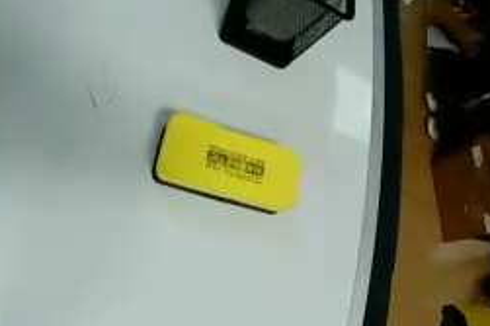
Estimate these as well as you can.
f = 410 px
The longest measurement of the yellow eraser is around one hundred eleven millimetres.
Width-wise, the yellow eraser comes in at fifty-two millimetres.
